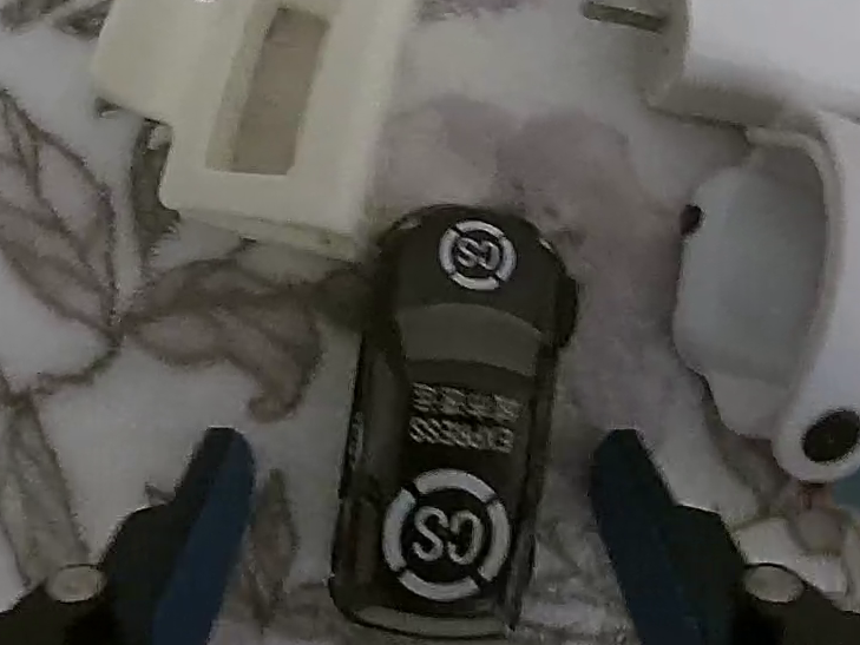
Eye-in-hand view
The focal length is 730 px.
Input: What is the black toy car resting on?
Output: The black toy car is on a pale surface with a leaf pattern.
Input: Where along the depth axis is the car at <447, 429>, counting from the camera (mm)? No need to be exact.
Output: About 99 millimeters.
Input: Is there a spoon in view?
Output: No, there isn't one.
Input: I'm wondering whether the car at <447, 429> is less wide than 71 millimeters.
Output: Yes
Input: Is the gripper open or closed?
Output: The gripper is open, with its jaws apart.
